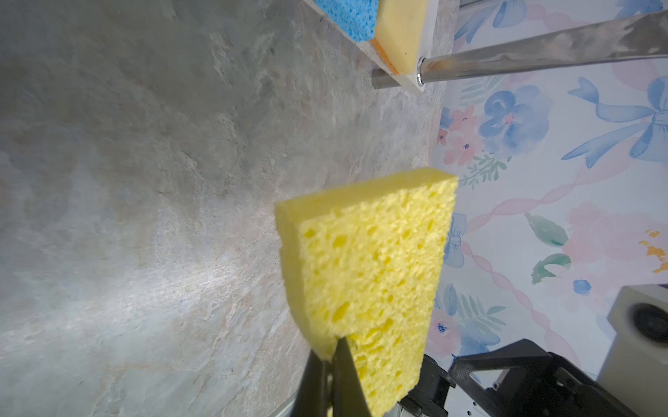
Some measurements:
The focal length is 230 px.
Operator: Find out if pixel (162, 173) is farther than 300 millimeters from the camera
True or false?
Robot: false
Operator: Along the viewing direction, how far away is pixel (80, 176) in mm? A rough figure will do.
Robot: about 131 millimeters
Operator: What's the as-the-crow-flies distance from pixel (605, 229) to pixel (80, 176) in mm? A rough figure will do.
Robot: about 784 millimeters
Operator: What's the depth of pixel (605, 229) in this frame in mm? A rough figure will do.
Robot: about 474 millimeters
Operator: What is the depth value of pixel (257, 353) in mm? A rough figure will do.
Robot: about 259 millimeters
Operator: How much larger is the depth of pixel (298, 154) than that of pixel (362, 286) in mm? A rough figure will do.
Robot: about 164 millimeters
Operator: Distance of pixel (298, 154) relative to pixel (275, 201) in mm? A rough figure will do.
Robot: about 54 millimeters
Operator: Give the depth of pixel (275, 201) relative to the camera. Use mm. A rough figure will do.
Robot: about 239 millimeters
